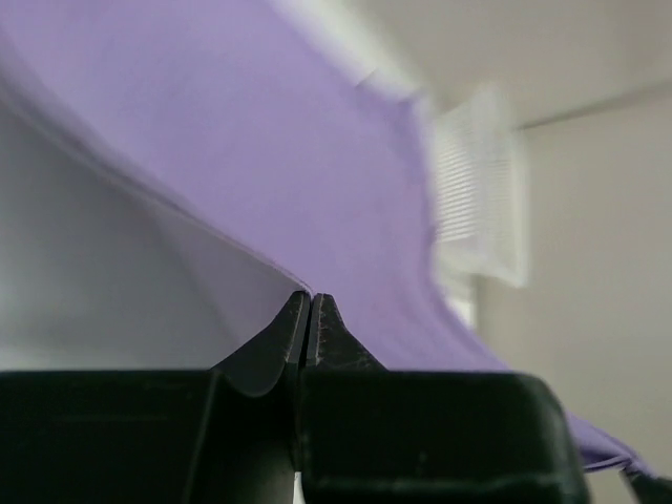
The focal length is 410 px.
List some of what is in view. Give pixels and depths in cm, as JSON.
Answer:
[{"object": "cloth", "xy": [314, 158], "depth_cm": 41.9}]

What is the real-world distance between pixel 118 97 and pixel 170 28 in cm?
7.7

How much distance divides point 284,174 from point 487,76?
554 mm

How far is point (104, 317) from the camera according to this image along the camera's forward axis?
10.31 inches

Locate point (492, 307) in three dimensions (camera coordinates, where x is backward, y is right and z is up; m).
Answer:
(-0.885, 0.355, -0.110)

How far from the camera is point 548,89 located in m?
0.78

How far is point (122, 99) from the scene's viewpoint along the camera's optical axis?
280 millimetres

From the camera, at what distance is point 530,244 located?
2.853 feet

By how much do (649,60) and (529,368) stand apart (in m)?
0.59

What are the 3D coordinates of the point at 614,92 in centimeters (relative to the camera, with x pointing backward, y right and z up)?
(-78.2, 55.0, 31.3)

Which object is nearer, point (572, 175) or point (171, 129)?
point (171, 129)

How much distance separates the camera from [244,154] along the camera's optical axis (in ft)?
1.17

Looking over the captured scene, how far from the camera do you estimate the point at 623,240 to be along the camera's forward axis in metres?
0.77

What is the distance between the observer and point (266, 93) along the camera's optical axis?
0.38 m

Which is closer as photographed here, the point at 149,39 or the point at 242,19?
the point at 149,39

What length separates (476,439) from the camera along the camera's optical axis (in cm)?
3.0

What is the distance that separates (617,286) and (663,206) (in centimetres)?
16.3

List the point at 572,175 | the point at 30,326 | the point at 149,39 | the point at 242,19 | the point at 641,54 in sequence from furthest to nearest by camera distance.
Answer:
the point at 572,175
the point at 641,54
the point at 242,19
the point at 149,39
the point at 30,326
